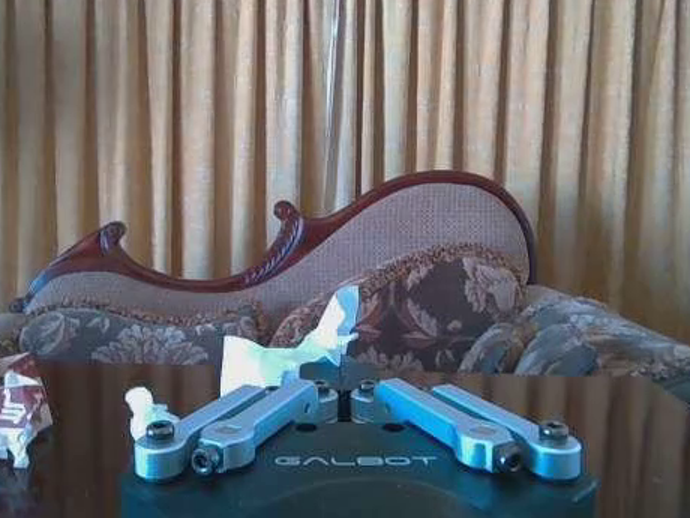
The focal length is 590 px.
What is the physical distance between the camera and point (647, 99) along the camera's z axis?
2457mm

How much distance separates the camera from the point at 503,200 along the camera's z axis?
1904 mm

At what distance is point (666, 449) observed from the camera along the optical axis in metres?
0.547

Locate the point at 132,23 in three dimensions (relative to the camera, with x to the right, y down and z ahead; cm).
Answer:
(-86.2, -96.0, 229.5)

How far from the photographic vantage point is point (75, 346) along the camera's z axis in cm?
159.1

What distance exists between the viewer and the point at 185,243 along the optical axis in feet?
7.929

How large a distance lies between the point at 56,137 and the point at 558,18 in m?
2.122

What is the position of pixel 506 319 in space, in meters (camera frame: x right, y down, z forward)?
(0.436, 0.161, 1.630)

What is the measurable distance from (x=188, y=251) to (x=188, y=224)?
0.371 feet

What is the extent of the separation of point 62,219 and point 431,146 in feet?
5.186

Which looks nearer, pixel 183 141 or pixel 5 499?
pixel 5 499

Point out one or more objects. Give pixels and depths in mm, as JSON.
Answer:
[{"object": "carton", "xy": [15, 410], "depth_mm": 471}]

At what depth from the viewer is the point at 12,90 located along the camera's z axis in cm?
230.5

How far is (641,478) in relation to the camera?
0.494 m

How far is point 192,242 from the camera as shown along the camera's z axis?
2406 millimetres

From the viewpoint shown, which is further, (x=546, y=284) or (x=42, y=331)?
(x=546, y=284)

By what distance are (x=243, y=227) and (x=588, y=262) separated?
144.6 centimetres

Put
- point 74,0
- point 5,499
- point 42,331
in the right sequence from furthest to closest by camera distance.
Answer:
point 74,0
point 42,331
point 5,499
